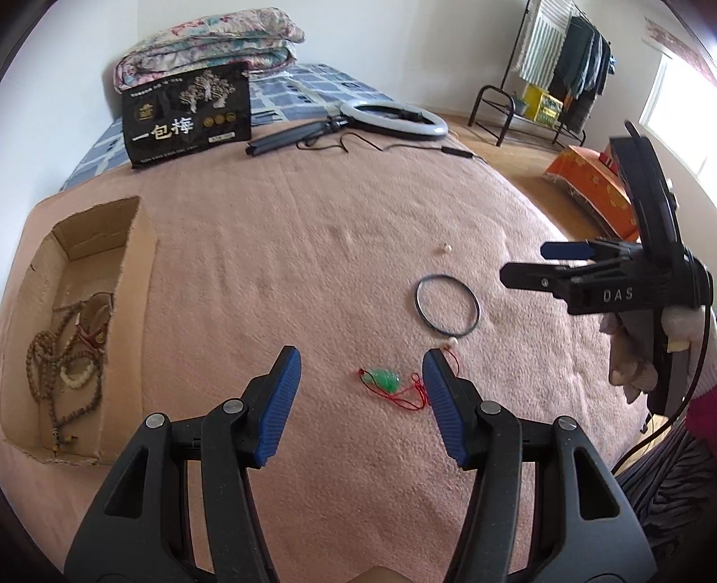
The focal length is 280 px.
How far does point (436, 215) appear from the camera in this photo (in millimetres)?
342

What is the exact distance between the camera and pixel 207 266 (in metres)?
0.246

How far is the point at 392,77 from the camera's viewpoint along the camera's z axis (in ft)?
4.680

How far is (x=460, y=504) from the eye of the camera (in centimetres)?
14.7

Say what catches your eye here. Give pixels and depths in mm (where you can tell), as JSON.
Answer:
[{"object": "blue bangle", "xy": [447, 311]}, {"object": "cardboard box", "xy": [135, 287], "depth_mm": 182}, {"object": "ring light", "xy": [395, 118]}, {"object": "black snack bag", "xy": [188, 115], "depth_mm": 335}, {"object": "red cord", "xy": [421, 389]}]

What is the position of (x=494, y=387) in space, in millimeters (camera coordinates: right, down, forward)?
(119, 92, 210)

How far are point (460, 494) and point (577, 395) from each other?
6.83 inches

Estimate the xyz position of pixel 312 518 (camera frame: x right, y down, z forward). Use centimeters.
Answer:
(-3.2, 15.9, 13.4)

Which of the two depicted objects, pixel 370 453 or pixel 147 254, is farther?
pixel 147 254

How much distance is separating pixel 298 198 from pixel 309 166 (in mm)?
87

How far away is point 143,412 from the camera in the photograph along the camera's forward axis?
0.150 metres

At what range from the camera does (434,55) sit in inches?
52.93

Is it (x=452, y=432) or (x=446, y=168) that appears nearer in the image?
(x=452, y=432)

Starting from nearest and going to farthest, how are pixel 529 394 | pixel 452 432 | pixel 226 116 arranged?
1. pixel 452 432
2. pixel 529 394
3. pixel 226 116

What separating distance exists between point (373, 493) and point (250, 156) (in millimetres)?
458

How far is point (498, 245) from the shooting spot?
1.077 feet

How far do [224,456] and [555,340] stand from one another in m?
0.324

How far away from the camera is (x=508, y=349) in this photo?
9.31 inches
